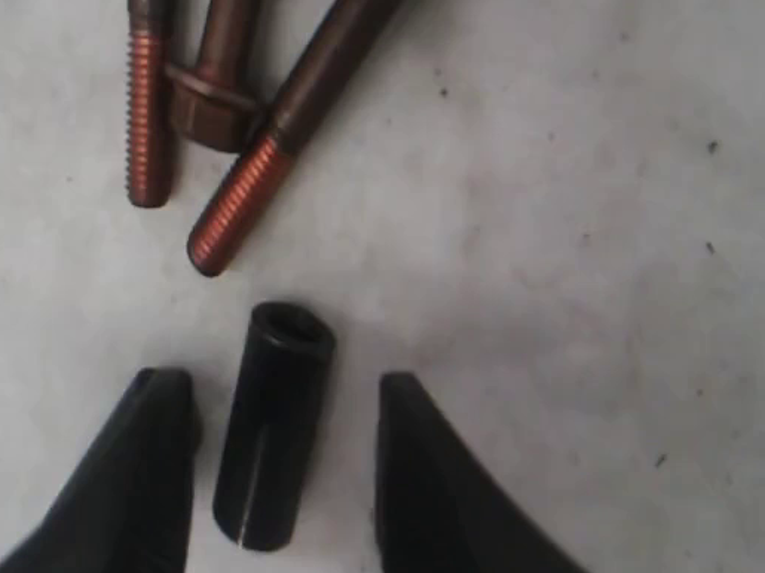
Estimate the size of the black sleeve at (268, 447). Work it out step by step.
Physical span ≈ 4.6 cm
Edges: (247, 548), (299, 304)
Span in the image = √((299 - 247)² + (548 - 304)²) = 249 px
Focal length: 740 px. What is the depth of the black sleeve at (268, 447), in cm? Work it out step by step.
Distance from the camera = focal length · physical span / span in the image = 740 · 4.6 / 249 = 13.7 cm
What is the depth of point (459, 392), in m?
0.144
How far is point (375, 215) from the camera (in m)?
0.136
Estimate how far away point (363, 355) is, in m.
0.144
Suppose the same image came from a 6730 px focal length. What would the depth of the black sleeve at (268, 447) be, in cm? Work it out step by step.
Distance from the camera = focal length · physical span / span in the image = 6730 · 4.6 / 249 = 124.3 cm
